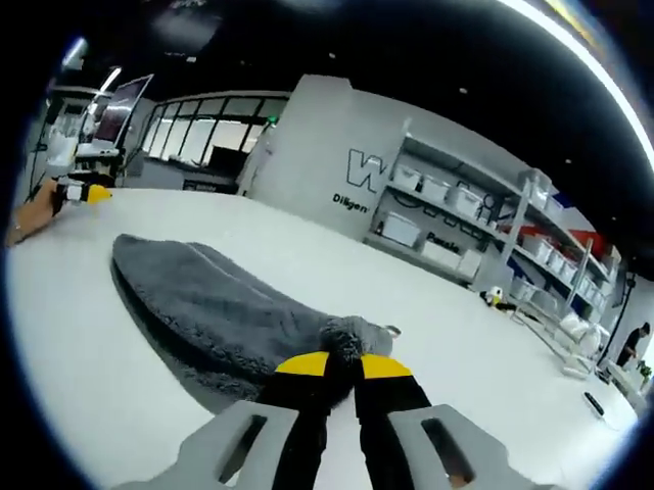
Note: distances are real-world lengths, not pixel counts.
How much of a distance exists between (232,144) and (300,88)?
1857 millimetres

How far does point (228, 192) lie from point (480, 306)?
2.86 metres

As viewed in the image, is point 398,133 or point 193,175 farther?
point 398,133

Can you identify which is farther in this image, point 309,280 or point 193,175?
point 193,175

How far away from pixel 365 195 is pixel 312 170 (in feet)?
2.54

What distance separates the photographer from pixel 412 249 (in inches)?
86.66

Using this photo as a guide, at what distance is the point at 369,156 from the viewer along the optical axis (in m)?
2.56

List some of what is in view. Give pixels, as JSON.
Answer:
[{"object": "towel", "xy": [215, 291]}]

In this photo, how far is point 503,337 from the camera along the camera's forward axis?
44.3 centimetres

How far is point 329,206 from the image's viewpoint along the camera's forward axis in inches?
108.30

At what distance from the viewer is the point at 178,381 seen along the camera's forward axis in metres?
0.11

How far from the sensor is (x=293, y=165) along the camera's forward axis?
2676mm

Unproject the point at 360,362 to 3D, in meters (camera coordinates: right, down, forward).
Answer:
(0.010, 0.053, 0.096)

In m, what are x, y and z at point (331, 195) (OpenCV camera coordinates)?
(-0.097, -0.762, 2.723)

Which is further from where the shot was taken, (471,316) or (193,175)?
(193,175)

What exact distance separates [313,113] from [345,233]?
1.73m

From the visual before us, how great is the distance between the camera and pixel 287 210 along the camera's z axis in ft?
9.24

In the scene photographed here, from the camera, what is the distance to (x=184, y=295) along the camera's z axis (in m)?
0.19
